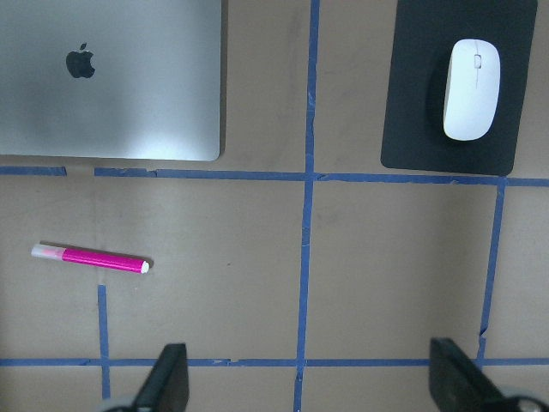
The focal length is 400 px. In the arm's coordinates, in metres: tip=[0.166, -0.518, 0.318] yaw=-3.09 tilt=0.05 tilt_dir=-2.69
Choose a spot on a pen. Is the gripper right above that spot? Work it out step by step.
Pen: pixel (90, 257)
Going straight down, the gripper lands at: (273, 230)
Error right in the picture ≈ -0.217 m
Error up in the picture ≈ -0.025 m
Picture right, in the arm's axes = (cos(yaw), sin(yaw)) = (cos(-3.09), sin(-3.09)) = (-0.999, -0.052)
Picture up, in the arm's axes = (-sin(yaw), cos(yaw)) = (0.052, -0.999)
Move = error right × picture right + error up × picture up = -0.217 × (-0.999, -0.052) + (-0.025) × (0.052, -0.999) = (0.215, 0.036) m
Target = tip + move = (0.166, -0.518) + (0.215, 0.036) = (0.381, -0.482) m
Length of the move = √(0.215² + 0.036²) = 0.218 m
Lined up (within 0.02 m)? 0.218 ≥ 0.02, so no
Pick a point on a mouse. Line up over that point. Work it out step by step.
Mouse: pixel (469, 88)
Going straight down, the gripper lands at: (273, 230)
Error right in the picture ≈ 0.223 m
Error up in the picture ≈ 0.158 m
Picture right, in the arm's axes = (cos(yaw), sin(yaw)) = (cos(-3.09), sin(-3.09)) = (-0.999, -0.052)
Picture up, in the arm's axes = (-sin(yaw), cos(yaw)) = (0.052, -0.999)
Move = error right × picture right + error up × picture up = 0.223 × (-0.999, -0.052) + 0.158 × (0.052, -0.999) = (-0.215, -0.169) m
Target = tip + move = (0.166, -0.518) + (-0.215, -0.169) = (-0.049, -0.687) m
Length of the move = √((-0.215)² + (-0.169)²) = 0.273 m
Lined up already (within 0.02 m)? 0.273 ≥ 0.02, so no
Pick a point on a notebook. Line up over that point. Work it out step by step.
Notebook: pixel (111, 85)
Going straight down, the gripper lands at: (273, 230)
Error right in the picture ≈ -0.175 m
Error up in the picture ≈ 0.169 m
Picture right, in the arm's axes = (cos(yaw), sin(yaw)) = (cos(-3.09), sin(-3.09)) = (-0.999, -0.052)
Picture up, in the arm's axes = (-sin(yaw), cos(yaw)) = (0.052, -0.999)
Move = error right × picture right + error up × picture up = -0.175 × (-0.999, -0.052) + 0.169 × (0.052, -0.999) = (0.184, -0.160) m
Target = tip + move = (0.166, -0.518) + (0.184, -0.160) = (0.350, -0.678) m
Length of the move = √(0.184² + (-0.160)²) = 0.244 m
Lined up already (within 0.02 m)? 0.244 ≥ 0.02, so no
